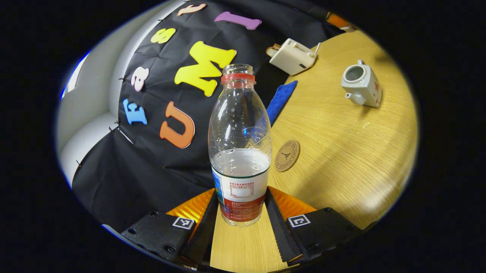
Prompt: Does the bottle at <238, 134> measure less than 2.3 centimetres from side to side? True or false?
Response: False

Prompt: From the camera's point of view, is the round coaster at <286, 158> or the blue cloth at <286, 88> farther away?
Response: The blue cloth

